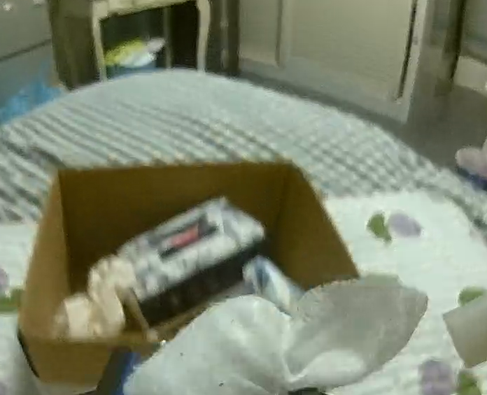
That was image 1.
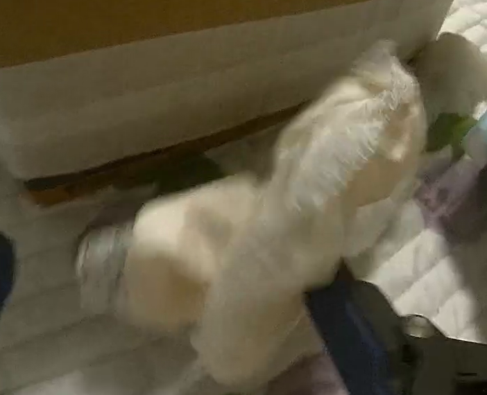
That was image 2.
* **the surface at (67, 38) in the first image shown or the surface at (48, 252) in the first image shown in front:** the surface at (48, 252) in the first image shown
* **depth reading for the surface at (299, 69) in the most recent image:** 137 mm
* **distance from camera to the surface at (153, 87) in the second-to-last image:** 719 mm
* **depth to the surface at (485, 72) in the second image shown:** 189 mm
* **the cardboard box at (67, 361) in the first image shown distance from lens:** 213 mm
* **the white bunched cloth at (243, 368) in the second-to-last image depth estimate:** 87 mm
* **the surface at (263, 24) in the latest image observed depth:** 110 mm
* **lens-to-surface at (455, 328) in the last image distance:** 144 mm
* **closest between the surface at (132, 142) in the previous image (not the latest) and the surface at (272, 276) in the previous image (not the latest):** the surface at (272, 276) in the previous image (not the latest)
